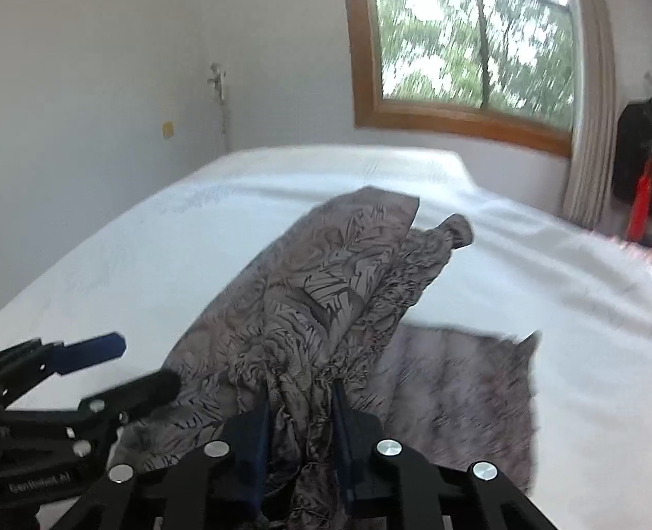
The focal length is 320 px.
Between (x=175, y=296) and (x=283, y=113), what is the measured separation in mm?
1887

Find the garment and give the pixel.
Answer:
[301, 317]

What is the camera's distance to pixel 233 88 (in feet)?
6.13

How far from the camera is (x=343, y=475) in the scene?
2.59 inches

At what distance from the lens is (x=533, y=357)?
25.7 centimetres

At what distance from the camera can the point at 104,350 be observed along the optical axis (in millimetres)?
176

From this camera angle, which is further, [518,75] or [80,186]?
[518,75]

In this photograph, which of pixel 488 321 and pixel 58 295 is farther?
pixel 58 295

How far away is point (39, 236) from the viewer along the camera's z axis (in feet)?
3.04

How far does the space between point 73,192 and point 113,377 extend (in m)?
1.30

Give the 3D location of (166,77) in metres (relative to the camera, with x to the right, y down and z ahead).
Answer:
(-0.872, -1.121, 1.435)

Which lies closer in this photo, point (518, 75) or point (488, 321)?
point (488, 321)

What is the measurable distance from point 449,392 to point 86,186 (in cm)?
157.9

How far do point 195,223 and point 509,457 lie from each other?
629mm

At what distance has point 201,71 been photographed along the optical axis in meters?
1.66

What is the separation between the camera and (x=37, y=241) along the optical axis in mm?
917

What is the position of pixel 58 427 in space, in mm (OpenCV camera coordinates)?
(-97, 55, 73)

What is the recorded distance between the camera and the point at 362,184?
739 mm
